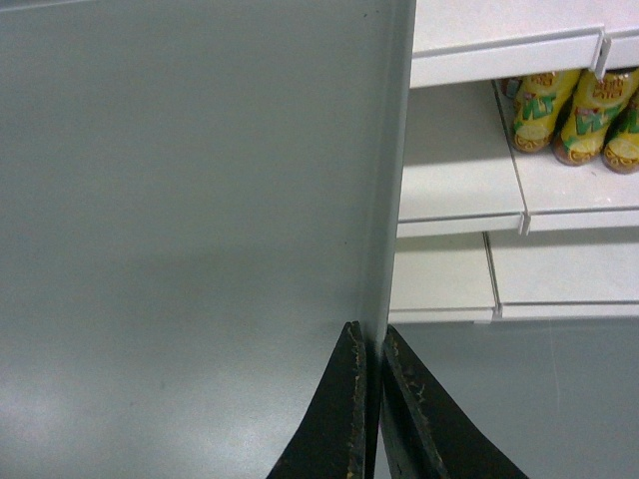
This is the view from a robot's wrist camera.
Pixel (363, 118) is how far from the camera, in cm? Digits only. 13.4
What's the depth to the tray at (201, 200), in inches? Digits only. 5.2
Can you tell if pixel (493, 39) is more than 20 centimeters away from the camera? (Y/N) Y
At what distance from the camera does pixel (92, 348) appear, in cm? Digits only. 12.5
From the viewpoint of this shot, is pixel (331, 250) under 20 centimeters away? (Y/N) Y
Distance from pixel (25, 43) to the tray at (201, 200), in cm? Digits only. 14.7
